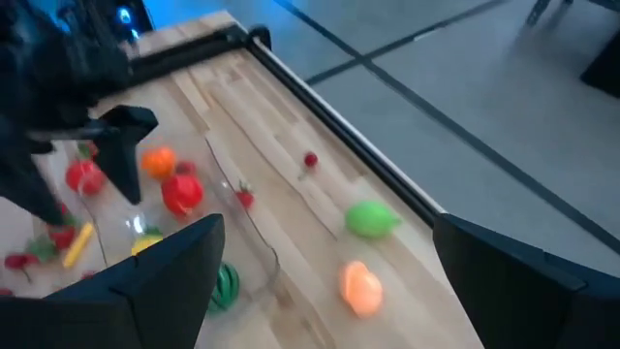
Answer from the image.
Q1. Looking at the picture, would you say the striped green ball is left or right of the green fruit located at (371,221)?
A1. Left

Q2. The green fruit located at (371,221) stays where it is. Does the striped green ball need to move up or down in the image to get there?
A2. Up

